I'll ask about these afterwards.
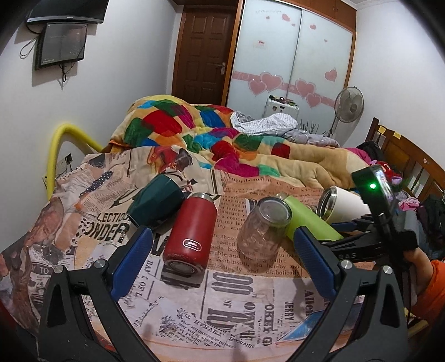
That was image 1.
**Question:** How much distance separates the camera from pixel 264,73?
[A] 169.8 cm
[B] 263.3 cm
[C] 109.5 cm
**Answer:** [A] 169.8 cm

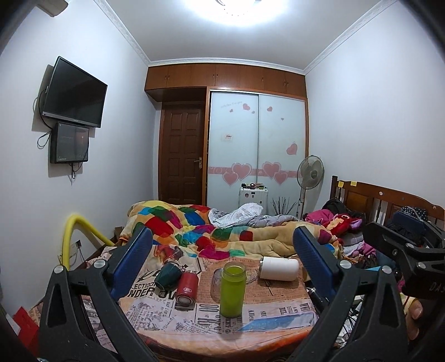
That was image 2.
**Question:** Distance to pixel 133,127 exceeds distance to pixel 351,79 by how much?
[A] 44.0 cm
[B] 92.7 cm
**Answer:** [B] 92.7 cm

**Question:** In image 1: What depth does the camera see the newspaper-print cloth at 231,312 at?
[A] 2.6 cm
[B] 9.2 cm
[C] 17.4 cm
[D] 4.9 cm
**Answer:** [C] 17.4 cm

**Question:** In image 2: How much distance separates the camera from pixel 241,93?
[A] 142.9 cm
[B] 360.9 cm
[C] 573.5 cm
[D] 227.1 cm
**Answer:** [D] 227.1 cm

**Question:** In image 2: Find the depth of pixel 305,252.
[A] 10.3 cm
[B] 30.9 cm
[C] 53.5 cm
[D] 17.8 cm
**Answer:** [A] 10.3 cm

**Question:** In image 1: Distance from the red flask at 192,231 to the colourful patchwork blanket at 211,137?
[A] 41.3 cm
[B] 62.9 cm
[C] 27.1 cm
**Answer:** [B] 62.9 cm

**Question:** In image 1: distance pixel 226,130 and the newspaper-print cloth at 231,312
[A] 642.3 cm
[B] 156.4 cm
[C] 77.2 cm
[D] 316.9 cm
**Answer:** [C] 77.2 cm

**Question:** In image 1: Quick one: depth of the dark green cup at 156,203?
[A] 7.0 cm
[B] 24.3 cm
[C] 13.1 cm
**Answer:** [B] 24.3 cm

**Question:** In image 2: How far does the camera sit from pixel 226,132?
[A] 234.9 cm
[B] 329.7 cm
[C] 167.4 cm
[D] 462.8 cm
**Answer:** [A] 234.9 cm

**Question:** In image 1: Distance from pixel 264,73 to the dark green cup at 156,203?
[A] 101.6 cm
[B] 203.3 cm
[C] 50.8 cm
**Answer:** [B] 203.3 cm

